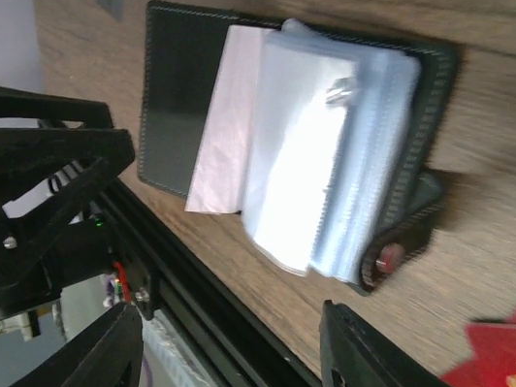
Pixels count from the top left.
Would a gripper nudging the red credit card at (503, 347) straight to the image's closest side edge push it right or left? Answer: right
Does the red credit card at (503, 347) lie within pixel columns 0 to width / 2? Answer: no
